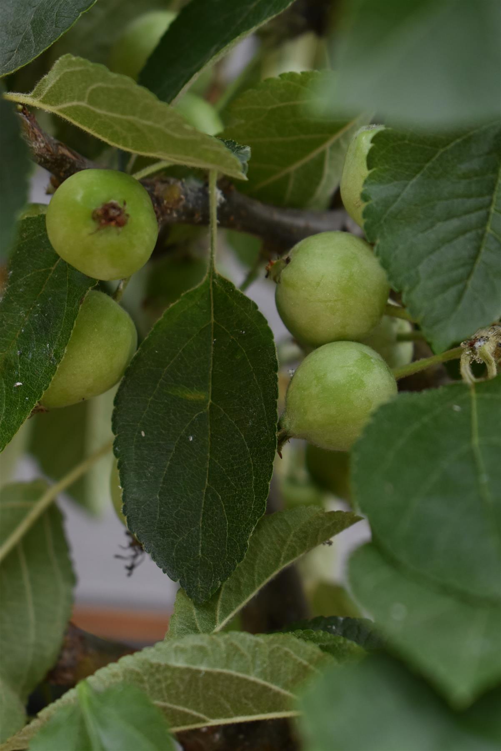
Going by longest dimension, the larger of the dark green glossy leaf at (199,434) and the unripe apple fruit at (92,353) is the dark green glossy leaf.
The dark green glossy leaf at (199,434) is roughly 3.5 centimeters across.
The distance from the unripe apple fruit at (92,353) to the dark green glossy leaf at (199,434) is 2.9 centimeters.
